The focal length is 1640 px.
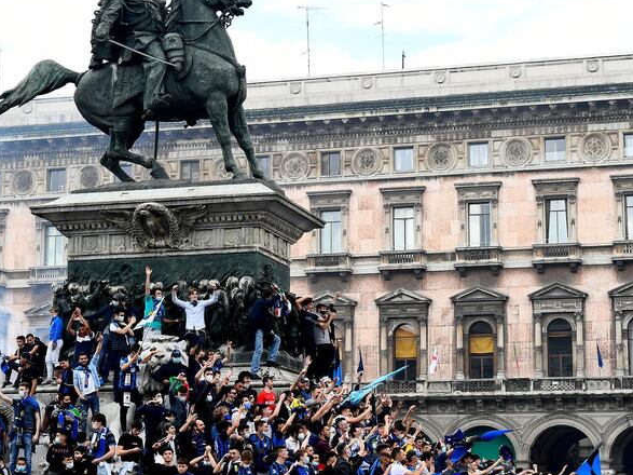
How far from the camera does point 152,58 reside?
816 inches

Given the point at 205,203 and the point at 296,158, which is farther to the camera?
the point at 296,158

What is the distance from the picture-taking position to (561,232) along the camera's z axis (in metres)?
60.0

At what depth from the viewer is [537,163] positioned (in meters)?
60.6

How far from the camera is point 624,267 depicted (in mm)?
58771

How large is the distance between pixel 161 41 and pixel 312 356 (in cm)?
461

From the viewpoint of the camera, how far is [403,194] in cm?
6175

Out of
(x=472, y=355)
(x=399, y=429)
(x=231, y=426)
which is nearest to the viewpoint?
(x=231, y=426)

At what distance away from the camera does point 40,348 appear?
21187 mm

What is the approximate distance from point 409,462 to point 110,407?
3.63m

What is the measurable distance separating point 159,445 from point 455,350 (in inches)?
1701

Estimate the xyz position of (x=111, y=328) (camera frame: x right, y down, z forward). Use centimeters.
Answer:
(-246, 109, 1976)

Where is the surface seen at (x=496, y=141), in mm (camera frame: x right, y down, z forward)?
(6721, -3562, 61251)

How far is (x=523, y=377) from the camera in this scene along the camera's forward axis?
195ft

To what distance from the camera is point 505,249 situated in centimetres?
6013

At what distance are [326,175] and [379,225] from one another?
2.97 m

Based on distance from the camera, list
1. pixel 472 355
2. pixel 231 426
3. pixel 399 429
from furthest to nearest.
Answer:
pixel 472 355 → pixel 399 429 → pixel 231 426

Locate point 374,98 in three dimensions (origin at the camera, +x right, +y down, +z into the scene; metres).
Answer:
(2.24, -5.33, 63.13)

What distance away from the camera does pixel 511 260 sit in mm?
60100

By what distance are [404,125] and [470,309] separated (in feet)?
24.6

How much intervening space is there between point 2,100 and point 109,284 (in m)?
2.99

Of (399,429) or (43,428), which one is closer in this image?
(43,428)

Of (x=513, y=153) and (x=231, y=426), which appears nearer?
(x=231, y=426)
